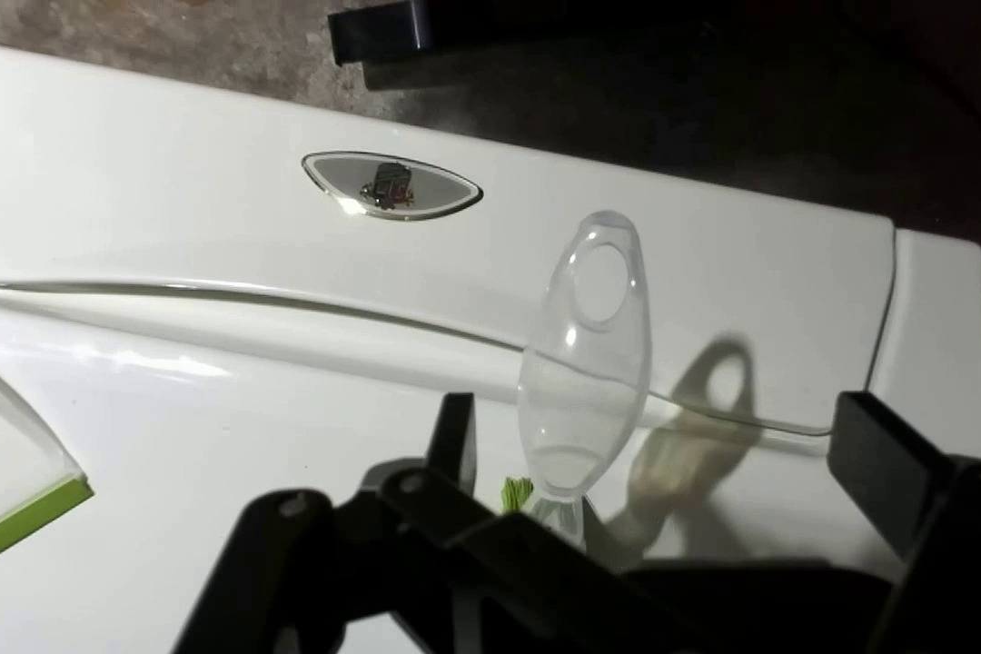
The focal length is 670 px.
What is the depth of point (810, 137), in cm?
119.8
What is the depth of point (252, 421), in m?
0.32
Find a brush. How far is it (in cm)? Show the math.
Pixel: (585, 403)
Endpoints: (524, 353), (646, 398)
Apparent span = √((646 - 524)² + (398 - 353)²) = 130 px
Real span ≈ 6.5 cm
Depth = focal length × real span / apparent span = 670 × 6.5 / 130 = 33.5 cm
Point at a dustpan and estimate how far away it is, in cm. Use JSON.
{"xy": [1, 463], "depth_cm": 31.5}
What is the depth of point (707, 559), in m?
0.34
